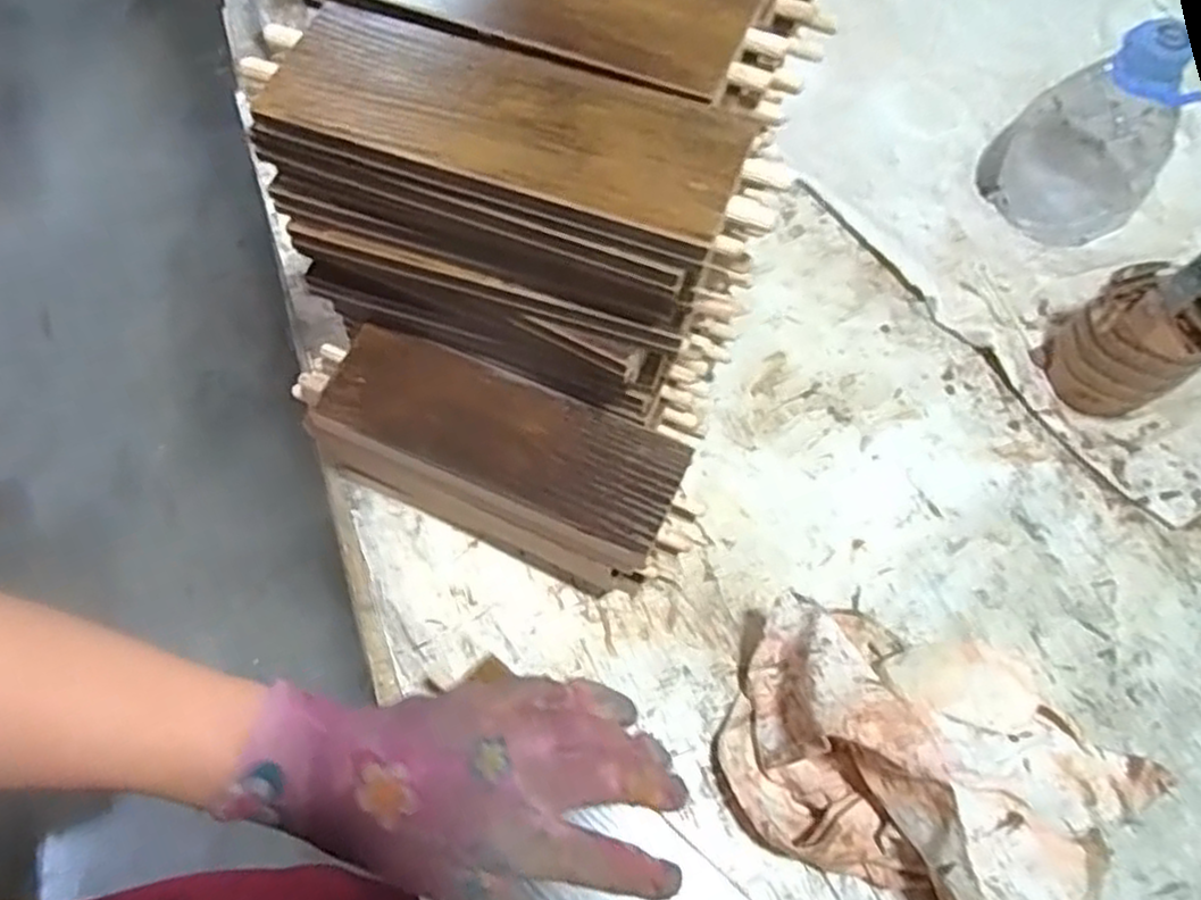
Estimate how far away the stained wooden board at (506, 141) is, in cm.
31.2
